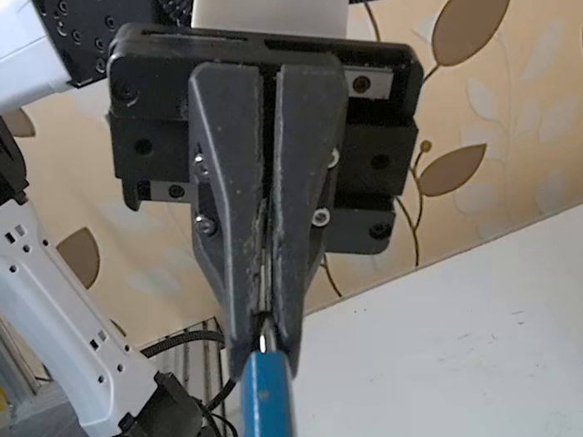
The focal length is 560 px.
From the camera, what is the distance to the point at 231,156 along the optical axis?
14.4cm

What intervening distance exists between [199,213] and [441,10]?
0.65 m

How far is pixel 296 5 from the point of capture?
168 mm

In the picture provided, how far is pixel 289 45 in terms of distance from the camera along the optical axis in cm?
17.6

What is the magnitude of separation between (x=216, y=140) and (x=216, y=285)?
0.142 feet

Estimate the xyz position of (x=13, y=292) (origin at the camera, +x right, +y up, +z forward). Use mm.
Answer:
(-215, -53, 426)

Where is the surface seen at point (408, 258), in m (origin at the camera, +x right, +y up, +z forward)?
(0.181, -0.056, 0.868)

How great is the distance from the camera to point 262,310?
0.13 m

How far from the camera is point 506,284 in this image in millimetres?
705

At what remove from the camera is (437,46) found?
0.75 metres

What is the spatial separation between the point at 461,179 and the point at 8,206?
62.2 cm

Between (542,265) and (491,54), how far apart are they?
0.906 ft

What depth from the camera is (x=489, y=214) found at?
862 millimetres

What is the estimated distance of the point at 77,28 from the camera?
268mm

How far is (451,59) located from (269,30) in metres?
0.65

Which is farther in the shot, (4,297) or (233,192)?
(4,297)

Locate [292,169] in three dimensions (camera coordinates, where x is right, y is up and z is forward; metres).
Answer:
(0.000, 0.012, 0.144)

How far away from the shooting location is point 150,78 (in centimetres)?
16.4

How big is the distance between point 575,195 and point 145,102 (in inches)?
33.65
